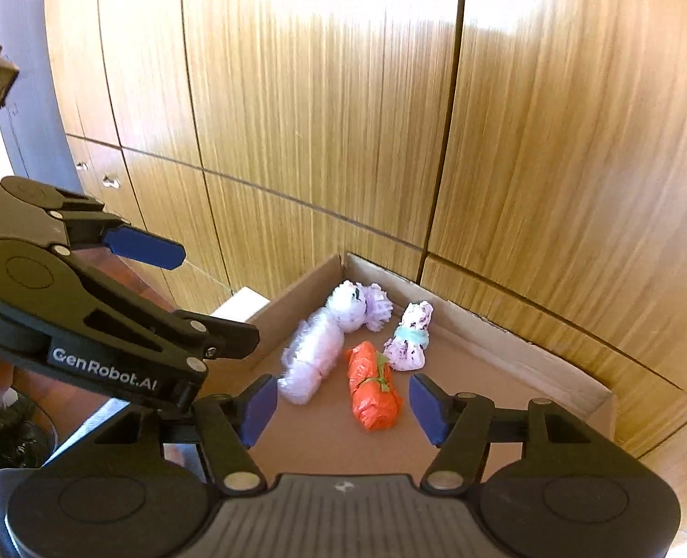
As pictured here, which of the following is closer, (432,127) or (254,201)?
(432,127)

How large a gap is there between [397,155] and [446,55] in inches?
4.15

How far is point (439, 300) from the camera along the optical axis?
34.0 centimetres

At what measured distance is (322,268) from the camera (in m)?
0.357

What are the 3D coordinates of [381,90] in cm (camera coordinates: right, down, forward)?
(3.3, -16.5, 26.5)

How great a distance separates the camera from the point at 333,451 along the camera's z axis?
246 mm

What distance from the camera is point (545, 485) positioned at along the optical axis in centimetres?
4.7

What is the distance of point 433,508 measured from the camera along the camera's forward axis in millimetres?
46

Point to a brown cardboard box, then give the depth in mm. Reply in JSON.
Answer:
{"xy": [521, 352], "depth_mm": 291}

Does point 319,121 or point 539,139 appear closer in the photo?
point 539,139

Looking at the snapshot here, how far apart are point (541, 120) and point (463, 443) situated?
0.239 m

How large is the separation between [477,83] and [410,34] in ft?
0.221

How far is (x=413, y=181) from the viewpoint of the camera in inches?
11.81

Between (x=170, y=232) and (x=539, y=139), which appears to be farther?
(x=170, y=232)

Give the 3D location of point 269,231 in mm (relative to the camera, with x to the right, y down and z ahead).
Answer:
(-103, -67, 467)

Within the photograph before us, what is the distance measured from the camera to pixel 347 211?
14.49 inches

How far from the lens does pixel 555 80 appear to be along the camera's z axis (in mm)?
179

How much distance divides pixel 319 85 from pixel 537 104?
0.654 feet
